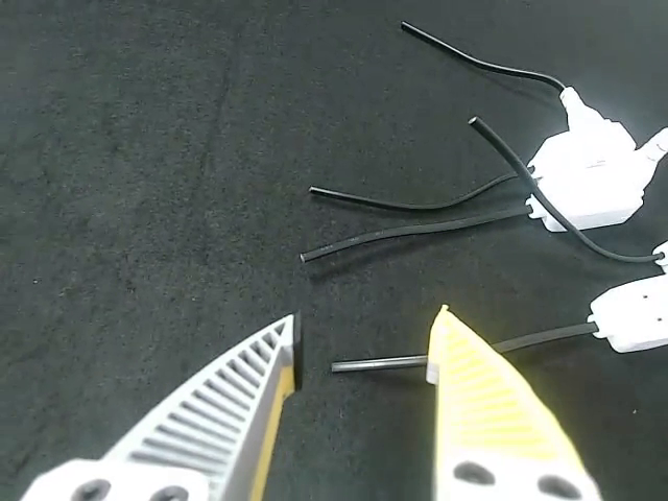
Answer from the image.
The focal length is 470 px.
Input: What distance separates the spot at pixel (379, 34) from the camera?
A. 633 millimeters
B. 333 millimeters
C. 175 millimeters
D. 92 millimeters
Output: B
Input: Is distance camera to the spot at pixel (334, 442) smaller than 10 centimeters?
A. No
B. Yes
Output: A
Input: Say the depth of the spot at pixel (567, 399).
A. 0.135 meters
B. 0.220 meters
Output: B
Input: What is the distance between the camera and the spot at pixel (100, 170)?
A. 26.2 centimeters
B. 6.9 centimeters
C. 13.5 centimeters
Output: A
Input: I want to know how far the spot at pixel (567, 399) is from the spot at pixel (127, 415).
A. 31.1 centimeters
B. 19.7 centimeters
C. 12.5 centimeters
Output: B
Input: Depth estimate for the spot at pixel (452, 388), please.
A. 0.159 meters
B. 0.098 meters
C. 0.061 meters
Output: B
